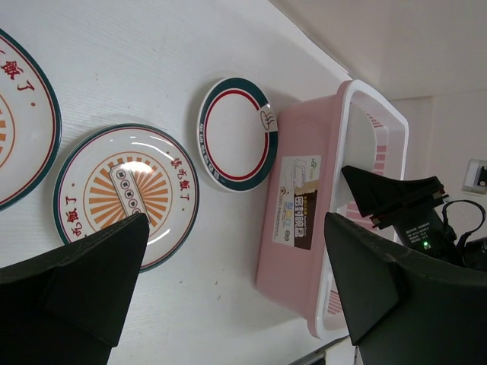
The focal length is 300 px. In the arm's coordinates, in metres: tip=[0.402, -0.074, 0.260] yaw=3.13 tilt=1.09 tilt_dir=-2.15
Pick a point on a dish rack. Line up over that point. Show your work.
Dish rack: at (275, 266)
Spot straight below the gripper: (79, 196)
Error right in the image ≈ 0.289 m
Error up in the image ≈ -0.135 m
Image right, in the arm's axes = (cos(yaw), sin(yaw)) = (cos(3.13), sin(3.13)) = (-1.000, 0.012)
Image up, in the arm's axes = (-sin(yaw), cos(yaw)) = (-0.012, -1.000)
Move = error right · image right + error up · image up = 0.289 · (-1.000, 0.012) + (-0.135) · (-0.012, -1.000) = (-0.287, 0.138) m
Target = tip + move = (0.402, -0.074) + (-0.287, 0.138) = (0.115, 0.064) m
Length of the move = √((-0.287)² + 0.138²) = 0.318 m
Lined up to begin with (within 0.02 m)? 0.318 ≥ 0.02, so no
